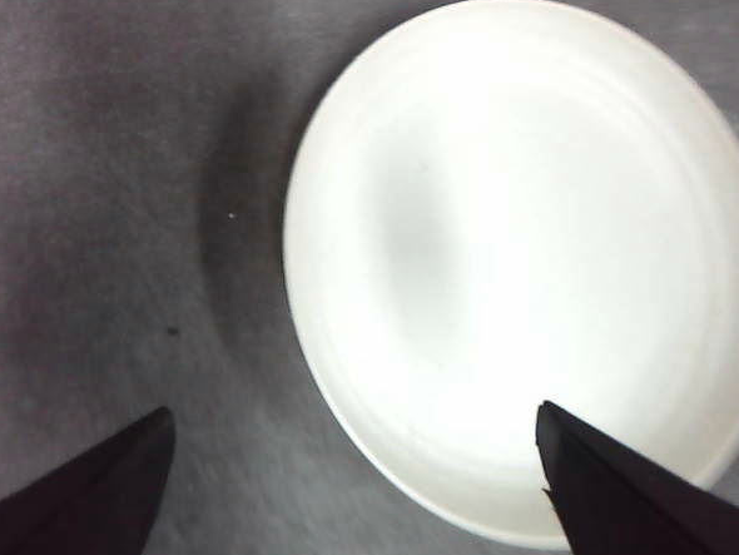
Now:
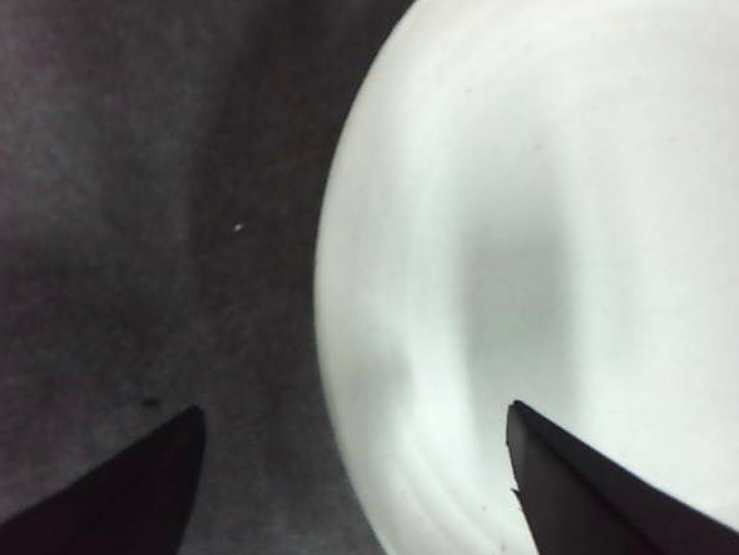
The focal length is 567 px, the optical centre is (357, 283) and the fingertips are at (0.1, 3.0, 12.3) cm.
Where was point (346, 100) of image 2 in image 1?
[299, 133]
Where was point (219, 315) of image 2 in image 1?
[219, 272]
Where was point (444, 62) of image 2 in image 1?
[361, 112]
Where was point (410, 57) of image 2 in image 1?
[340, 108]
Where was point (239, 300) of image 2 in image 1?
[232, 262]
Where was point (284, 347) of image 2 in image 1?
[263, 293]
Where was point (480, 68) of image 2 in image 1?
[385, 116]
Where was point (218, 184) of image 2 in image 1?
[218, 187]
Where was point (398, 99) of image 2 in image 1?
[334, 135]
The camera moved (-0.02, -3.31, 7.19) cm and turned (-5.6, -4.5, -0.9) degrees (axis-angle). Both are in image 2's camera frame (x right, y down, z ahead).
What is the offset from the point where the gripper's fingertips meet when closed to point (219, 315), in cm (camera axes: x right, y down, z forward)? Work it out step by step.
Same point in image 1: (219, 272)
Lens distortion: small
Without the rotation = (219, 272) rotated by (5.6, 4.5, 0.9) degrees = (265, 215)
Disparity in y = 215 − 315 = -100 px
Pixels from centre = 215 − 283 = -68 px
Depth = (focal length × move down − pixels from centre × move ahead) ÷ disparity = (567 × (-3.31) − (-68) × 7.19) ÷ (-100) = (-1876.77 − (-488.92)) ÷ (-100) = -1387.85 ÷ (-100) = 13.9 cm
Right of the camera = (x − centre x) × depth ÷ focal length = (219 − 357) × 13.9 ÷ 567 = -3.4 cm
Down from the camera = (y − centre y) × depth ÷ focal length = (315 − 283) × 13.9 ÷ 567 = 0.8 cm
Offset = (right, down, depth) − fingertips = (-3.4, 0.8, 13.9) − (0.1, 3.0, 12.3) = (-3.5, -2.2, 1.6) cm
Between the fingers? no
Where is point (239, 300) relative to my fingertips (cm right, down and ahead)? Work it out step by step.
Same point in image 1: (232, 262)
Lens distortion: small
Without the rotation = (232, 262) rotated by (5.6, 4.5, 0.9) degrees = (278, 205)
Disparity in y = 205 − 300 = -95 px
Pixels from centre = 205 − 283 = -78 px
Depth = (focal length × move down − pixels from centre × move ahead) ÷ disparity = (567 × (-3.31) − (-78) × 7.19) ÷ (-95) = (-1876.77 − (-560.82)) ÷ (-95) = -1315.95 ÷ (-95) = 13.9 cm
Right of the camera = (x − centre x) × depth ÷ focal length = (239 − 357) × 13.9 ÷ 567 = -2.9 cm
Down from the camera = (y − centre y) × depth ÷ focal length = (300 − 283) × 13.9 ÷ 567 = 0.4 cm
Offset = (right, down, depth) − fingertips = (-2.9, 0.4, 13.9) − (0.1, 3.0, 12.3) = (-3.0, -2.6, 1.6) cm
Between the fingers? no
